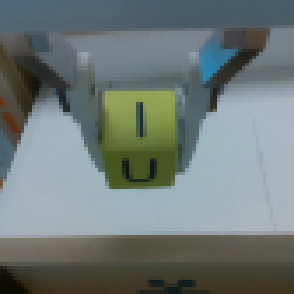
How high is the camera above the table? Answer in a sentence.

It's 23.7 centimeters up.

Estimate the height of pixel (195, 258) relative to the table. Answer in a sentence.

Its height is 8.0 centimeters.

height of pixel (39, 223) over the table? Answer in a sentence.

It's 0.0 centimeters up.

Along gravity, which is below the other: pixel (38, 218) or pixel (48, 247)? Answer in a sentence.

Pixel (38, 218) is lower.

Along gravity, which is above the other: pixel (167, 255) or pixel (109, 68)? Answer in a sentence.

It's pixel (167, 255).

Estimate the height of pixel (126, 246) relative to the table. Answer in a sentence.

It's 8.0 centimeters up.

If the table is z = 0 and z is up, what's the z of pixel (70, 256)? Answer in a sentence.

Its height is 7.9 centimeters.

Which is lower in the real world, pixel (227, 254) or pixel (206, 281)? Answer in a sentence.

Pixel (206, 281) is lower.

